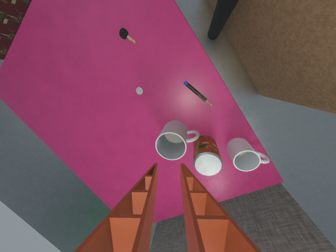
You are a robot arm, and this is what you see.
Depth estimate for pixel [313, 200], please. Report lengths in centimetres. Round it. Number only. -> 134
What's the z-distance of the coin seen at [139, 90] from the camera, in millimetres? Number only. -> 401
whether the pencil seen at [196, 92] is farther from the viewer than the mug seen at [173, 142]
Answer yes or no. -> No
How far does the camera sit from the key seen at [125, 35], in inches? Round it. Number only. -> 14
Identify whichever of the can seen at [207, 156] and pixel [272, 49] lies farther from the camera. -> pixel [272, 49]
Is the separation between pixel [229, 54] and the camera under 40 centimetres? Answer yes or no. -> No
